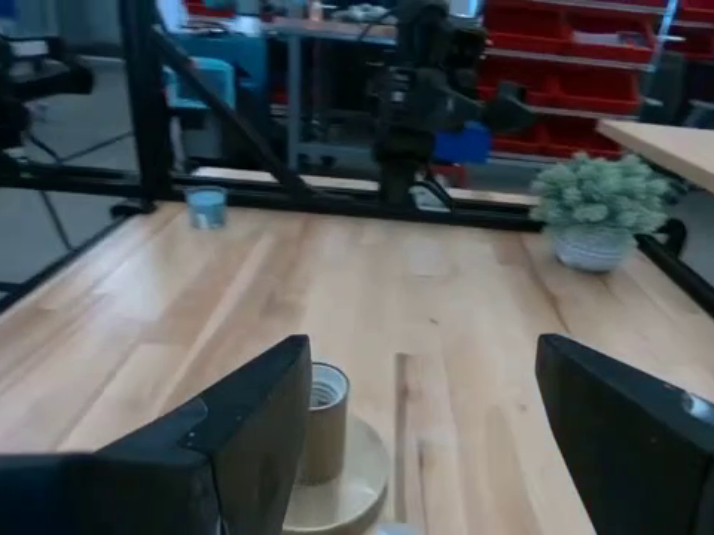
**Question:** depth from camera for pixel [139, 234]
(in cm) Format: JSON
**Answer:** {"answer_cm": 60.9}

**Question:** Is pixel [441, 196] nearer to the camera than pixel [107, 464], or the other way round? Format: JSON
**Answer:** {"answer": "pixel [107, 464]"}

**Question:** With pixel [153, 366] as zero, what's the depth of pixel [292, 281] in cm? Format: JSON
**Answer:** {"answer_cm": 13.7}

